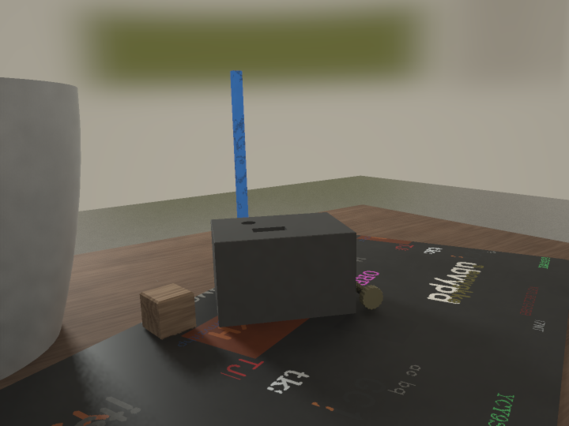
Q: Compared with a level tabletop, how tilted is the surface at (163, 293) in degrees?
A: 0 deg
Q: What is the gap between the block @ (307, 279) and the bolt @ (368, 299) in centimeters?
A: 0.6 cm
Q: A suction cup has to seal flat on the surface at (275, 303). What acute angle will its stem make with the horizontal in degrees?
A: 0 deg
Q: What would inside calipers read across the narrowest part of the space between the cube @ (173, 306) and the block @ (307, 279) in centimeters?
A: 1.7 cm
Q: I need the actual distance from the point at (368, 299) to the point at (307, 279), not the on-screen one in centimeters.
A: 5.7 cm
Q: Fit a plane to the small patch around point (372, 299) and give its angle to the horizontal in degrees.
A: 90 deg
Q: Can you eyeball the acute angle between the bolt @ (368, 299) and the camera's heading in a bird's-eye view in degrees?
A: 18 deg
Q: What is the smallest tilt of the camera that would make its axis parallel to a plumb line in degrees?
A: 79 deg
